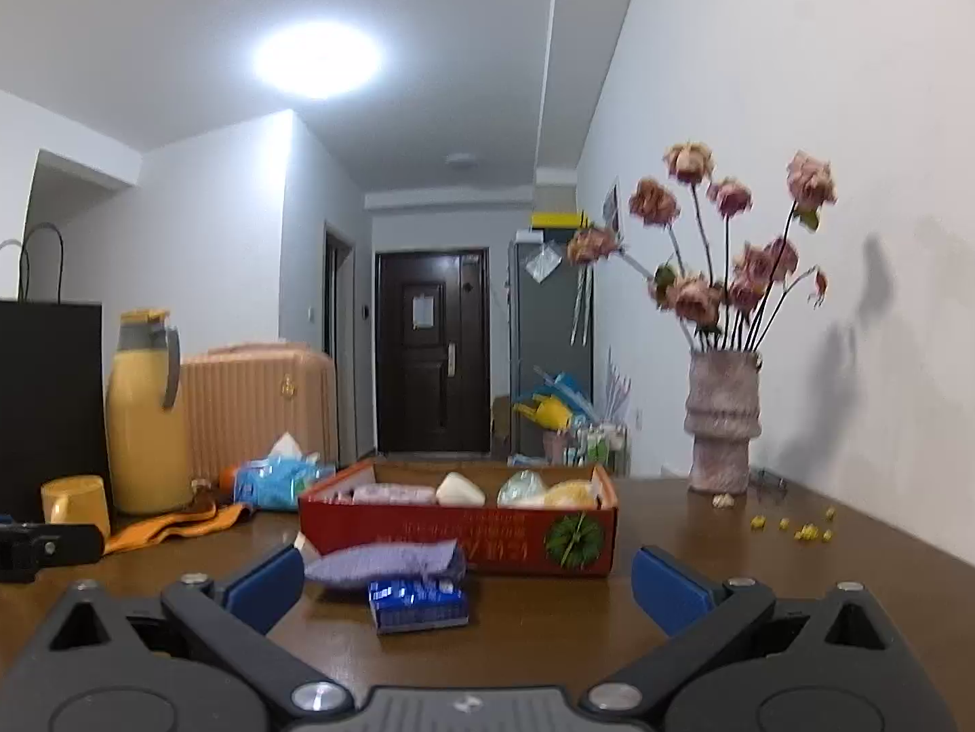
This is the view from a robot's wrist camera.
1. Reading the scene right to left like a line of text, which comes first, the yellow bottle seen at column 146, row 419 or the blue packet seen at column 402, row 606?
the blue packet
2. If this were one lens of a stereo pair, which would show the larger disparity between left and right images: the blue packet seen at column 402, row 606 or the yellow bottle seen at column 146, row 419?
the blue packet
3. A robot must accept the correct claim about distance to the camera. Which does it accept: the blue packet seen at column 402, row 606 is nearer or the yellow bottle seen at column 146, row 419 is nearer?
the blue packet is nearer
4. To keep a tool well away from the yellow bottle seen at column 146, row 419, on which side of the blue packet seen at column 402, row 606 should it wait, right or left in the image?
right
